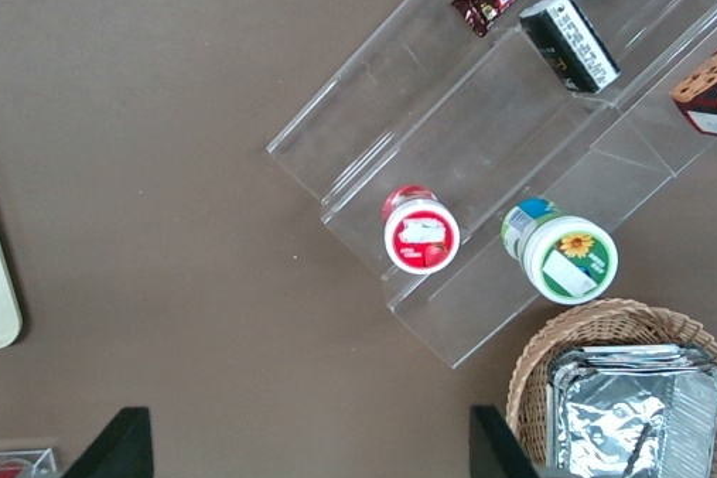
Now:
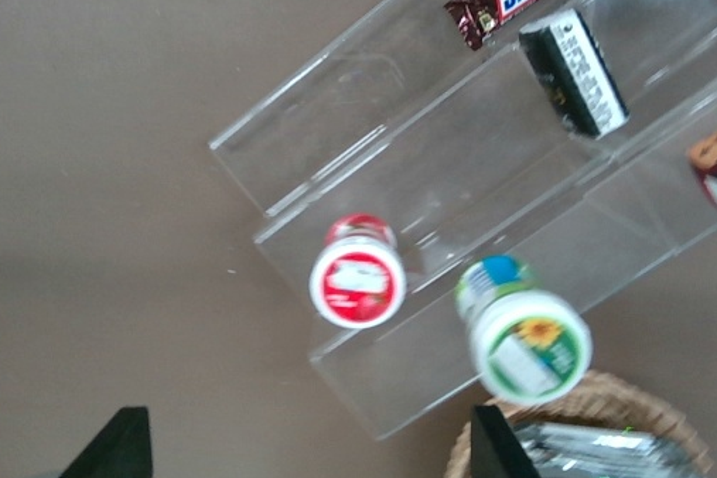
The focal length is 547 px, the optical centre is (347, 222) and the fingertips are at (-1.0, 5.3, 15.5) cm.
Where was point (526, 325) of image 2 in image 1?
[566, 241]
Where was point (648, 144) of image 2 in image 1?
[638, 92]
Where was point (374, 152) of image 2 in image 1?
[413, 132]
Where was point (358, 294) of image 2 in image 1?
[424, 245]
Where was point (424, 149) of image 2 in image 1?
[454, 123]
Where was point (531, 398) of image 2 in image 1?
[578, 297]
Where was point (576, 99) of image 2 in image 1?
[575, 64]
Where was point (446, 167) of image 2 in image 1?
[474, 136]
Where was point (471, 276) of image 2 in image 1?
[512, 217]
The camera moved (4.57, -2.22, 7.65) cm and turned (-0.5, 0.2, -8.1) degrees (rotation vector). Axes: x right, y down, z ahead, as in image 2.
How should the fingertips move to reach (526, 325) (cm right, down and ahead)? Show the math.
Match in image 1: (566, 241)
Lens distortion: small
With the camera's turn undone = (566, 241) rotated by (0.5, -0.2, 8.1) degrees = (559, 267)
Parallax in y = 267 - 325 = -58 px
Pixels from centre = 267 - 222 = 45 px
Depth = (focal length · move down - pixels from centre · move ahead) / parallax = (547 · (-2.22) - 45 · 7.65) / (-58) = (-1214.34 - 344.25) / (-58) = -1558.59 / (-58) = 26.9 cm
Right of the camera = (x - centre x) · depth / focal length = (526 - 347) · 26.9 / 547 = 8.8 cm
Down from the camera = (y - centre y) · depth / focal length = (325 - 222) · 26.9 / 547 = 5.1 cm
From the fingertips = (right, down, depth) - fingertips = (8.8, 5.1, 26.9) - (-1.0, 5.3, 15.5) = (9.8, -0.2, 11.4) cm
Between the fingers? no
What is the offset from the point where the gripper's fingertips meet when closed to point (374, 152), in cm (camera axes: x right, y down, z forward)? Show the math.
Match in image 1: (413, 132)
Lens distortion: small
With the camera's turn undone = (413, 132) rotated by (0.5, -0.2, 8.1) degrees = (424, 137)
Parallax in x = 424 - 374 = 50 px
Pixels from centre = 424 - 347 = 77 px
Depth = (focal length · move right - pixels from centre · move ahead) / parallax = (547 · 4.57 - 77 · 7.65) / 50 = (2499.79 - 589.05) / 50 = 1910.74 / 50 = 38.2 cm
Right of the camera = (x - centre x) · depth / focal length = (374 - 347) · 38.2 / 547 = 1.9 cm
Down from the camera = (y - centre y) · depth / focal length = (152 - 222) · 38.2 / 547 = -4.9 cm
From the fingertips = (right, down, depth) - fingertips = (1.9, -4.9, 38.2) - (-1.0, 5.3, 15.5) = (2.9, -10.2, 22.7) cm
Between the fingers? no
